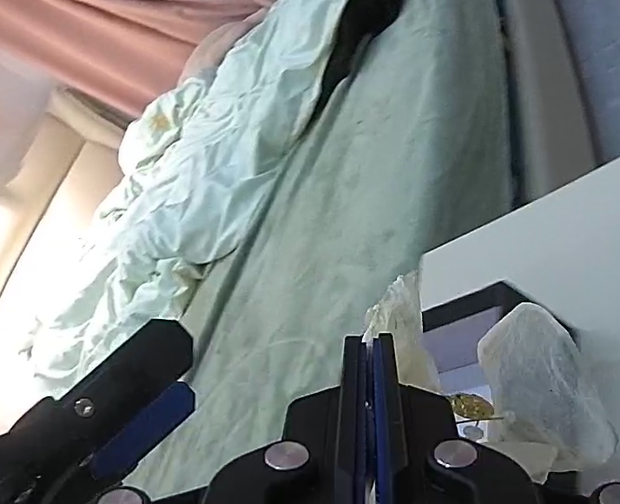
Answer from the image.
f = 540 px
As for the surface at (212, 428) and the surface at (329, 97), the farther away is the surface at (329, 97).
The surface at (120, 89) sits 2267 millimeters from the camera.
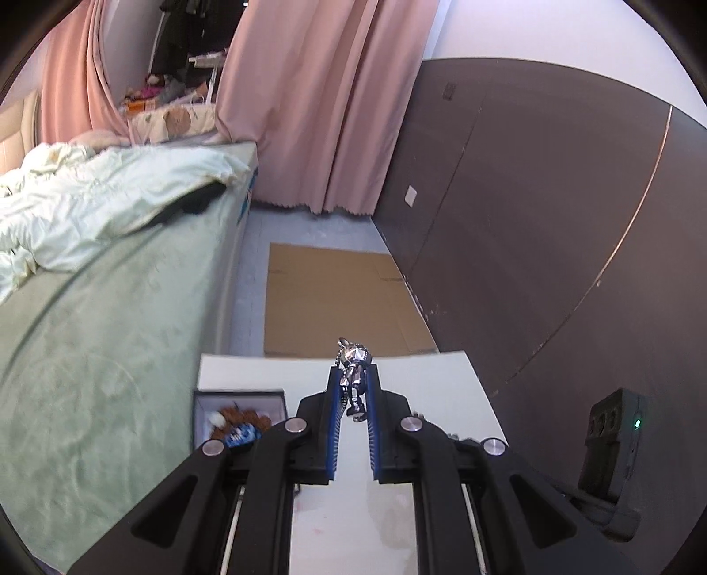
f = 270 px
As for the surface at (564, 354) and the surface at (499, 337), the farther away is the surface at (499, 337).
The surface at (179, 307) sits 399 millimeters from the camera.
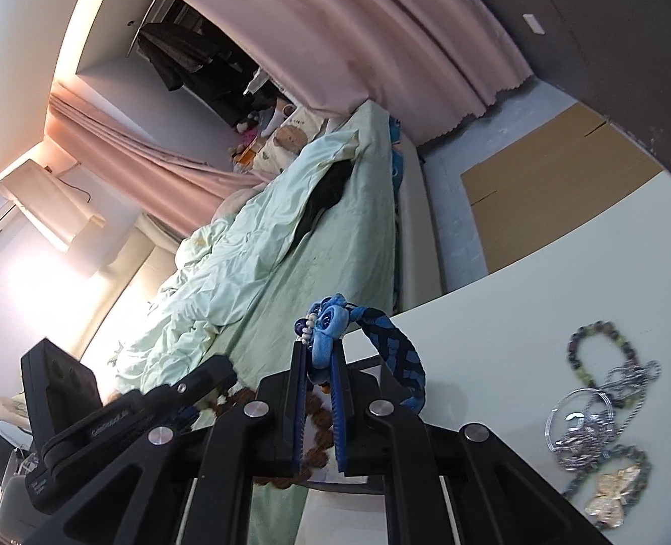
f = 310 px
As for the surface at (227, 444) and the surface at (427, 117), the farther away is the surface at (427, 117).
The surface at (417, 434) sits 67 millimeters from the camera.
